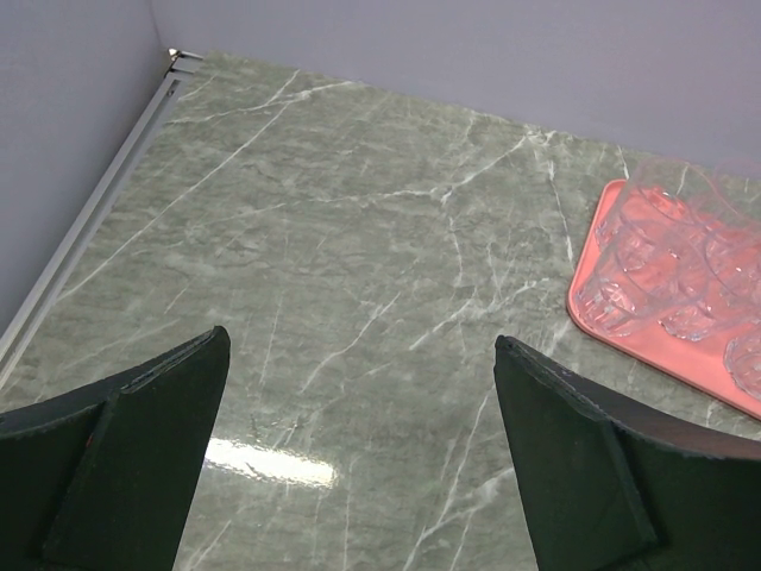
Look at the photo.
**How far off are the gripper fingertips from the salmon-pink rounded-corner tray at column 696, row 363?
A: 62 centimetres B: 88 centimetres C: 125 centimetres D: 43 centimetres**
D

